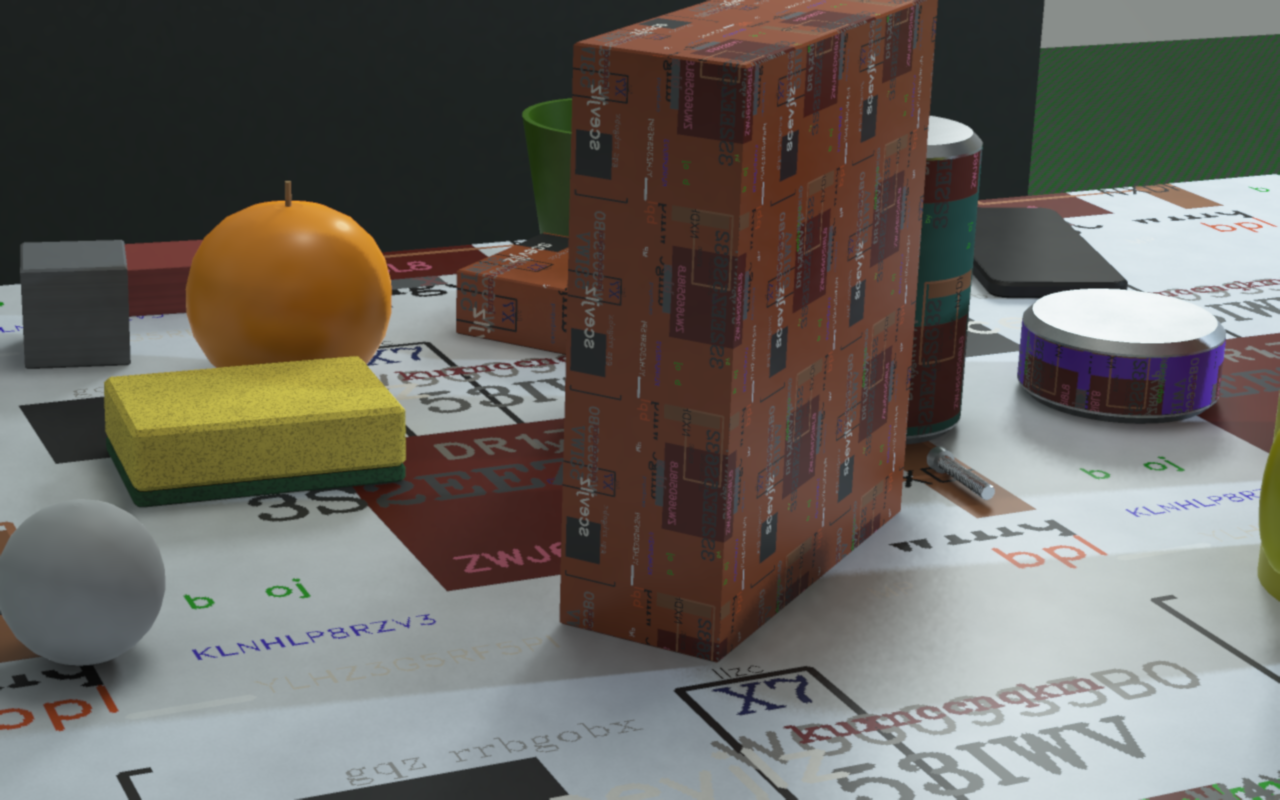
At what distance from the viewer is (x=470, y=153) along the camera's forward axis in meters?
1.53

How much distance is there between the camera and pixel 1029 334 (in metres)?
1.04

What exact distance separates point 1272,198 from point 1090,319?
39.9 cm

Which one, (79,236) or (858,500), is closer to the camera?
(858,500)

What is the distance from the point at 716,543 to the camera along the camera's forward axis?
0.78 meters

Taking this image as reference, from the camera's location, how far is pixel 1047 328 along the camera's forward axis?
102.9 centimetres

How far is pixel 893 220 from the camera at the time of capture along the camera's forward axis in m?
0.86

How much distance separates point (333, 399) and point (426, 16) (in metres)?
0.60

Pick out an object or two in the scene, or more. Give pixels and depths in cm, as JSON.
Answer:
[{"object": "block", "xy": [75, 304], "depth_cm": 103.4}, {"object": "can", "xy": [1121, 356], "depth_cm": 100.8}]

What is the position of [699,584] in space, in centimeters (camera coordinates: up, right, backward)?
(-5.8, 1.9, -78.3)

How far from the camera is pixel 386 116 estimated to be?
4.906 feet

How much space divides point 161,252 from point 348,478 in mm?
259

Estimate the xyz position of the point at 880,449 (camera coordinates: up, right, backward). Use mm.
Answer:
(-18, 86, -886)

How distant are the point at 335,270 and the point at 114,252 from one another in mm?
125

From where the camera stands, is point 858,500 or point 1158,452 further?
point 1158,452

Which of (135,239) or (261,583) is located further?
(135,239)

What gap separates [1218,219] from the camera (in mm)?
1344

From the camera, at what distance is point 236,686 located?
2.498ft
